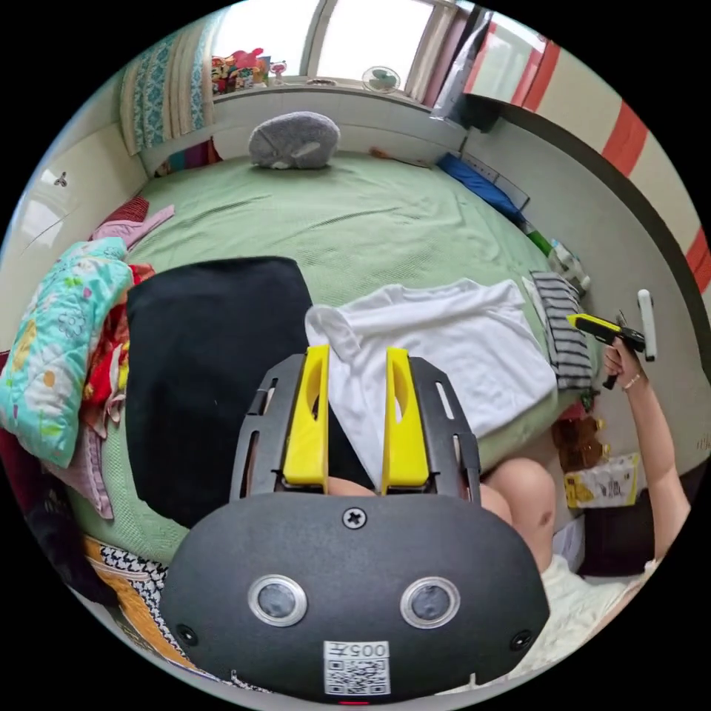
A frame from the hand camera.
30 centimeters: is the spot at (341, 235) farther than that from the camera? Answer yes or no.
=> Yes
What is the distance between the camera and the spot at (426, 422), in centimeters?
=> Depth: 7.9 centimeters.
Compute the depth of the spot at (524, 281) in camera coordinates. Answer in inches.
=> About 20.2 inches from the camera.
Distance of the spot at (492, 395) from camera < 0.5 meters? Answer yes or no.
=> Yes
